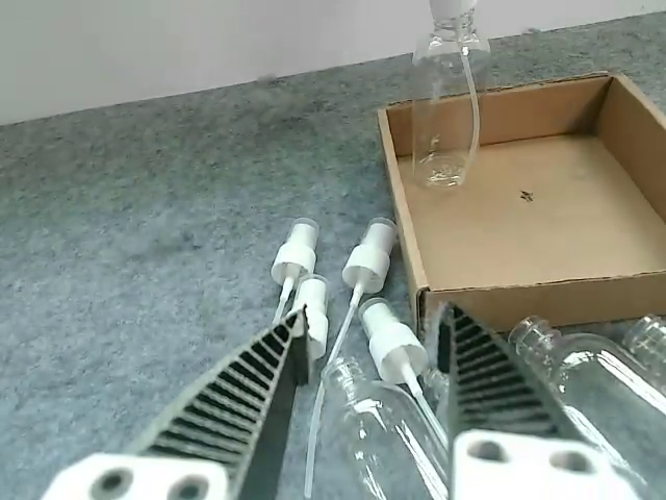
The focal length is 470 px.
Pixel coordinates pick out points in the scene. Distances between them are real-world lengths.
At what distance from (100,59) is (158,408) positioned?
32.9cm

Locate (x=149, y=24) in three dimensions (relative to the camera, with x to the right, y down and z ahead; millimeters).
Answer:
(-155, -189, 397)

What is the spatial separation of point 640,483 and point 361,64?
14.68 inches

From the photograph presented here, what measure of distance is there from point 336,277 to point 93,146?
10.28 inches

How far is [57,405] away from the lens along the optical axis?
0.776ft

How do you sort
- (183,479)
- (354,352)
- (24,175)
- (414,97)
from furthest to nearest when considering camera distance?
(24,175) → (414,97) → (354,352) → (183,479)

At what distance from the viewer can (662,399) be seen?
0.20 m

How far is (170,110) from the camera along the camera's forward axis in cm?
41.8

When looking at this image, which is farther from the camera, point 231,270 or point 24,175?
point 24,175

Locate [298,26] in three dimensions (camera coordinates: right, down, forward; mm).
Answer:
(-31, -193, 408)

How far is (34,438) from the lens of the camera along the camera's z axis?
0.23 m

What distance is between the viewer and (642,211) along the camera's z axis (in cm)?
26.7

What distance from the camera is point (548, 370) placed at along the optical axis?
197 millimetres

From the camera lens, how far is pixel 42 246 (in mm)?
318

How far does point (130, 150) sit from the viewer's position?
383 millimetres

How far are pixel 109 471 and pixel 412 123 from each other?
261 millimetres

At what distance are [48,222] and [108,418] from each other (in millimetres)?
174

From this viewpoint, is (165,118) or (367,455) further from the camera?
(165,118)

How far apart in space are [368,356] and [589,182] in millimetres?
177

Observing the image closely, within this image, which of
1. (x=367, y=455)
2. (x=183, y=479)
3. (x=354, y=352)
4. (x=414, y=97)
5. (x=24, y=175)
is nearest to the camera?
(x=183, y=479)

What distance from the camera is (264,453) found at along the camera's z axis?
91 mm

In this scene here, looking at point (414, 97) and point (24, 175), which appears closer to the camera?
point (414, 97)

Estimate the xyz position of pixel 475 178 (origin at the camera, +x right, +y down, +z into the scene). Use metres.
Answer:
(0.091, -0.046, 0.304)
